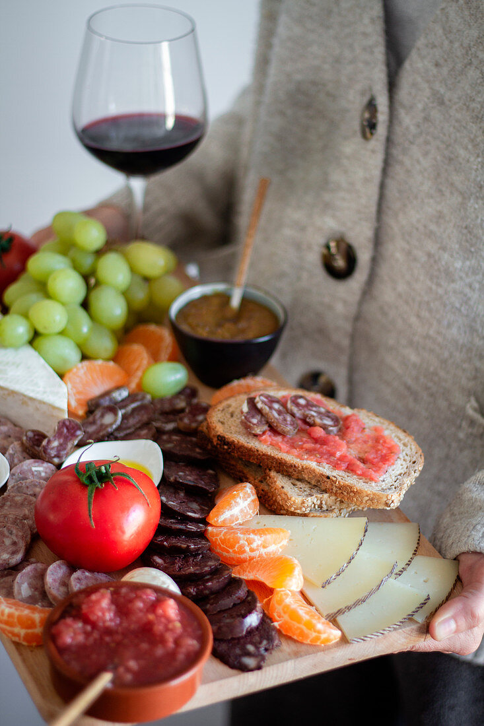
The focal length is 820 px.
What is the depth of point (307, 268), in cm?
66.1
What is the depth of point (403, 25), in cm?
57.0
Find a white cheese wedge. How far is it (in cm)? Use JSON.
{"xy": [318, 543], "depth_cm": 48.0}
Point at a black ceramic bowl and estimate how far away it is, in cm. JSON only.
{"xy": [225, 352], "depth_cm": 58.6}
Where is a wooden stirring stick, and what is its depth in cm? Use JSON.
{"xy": [248, 245], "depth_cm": 63.4}
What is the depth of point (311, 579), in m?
0.46
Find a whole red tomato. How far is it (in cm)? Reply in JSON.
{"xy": [100, 519], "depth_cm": 45.0}
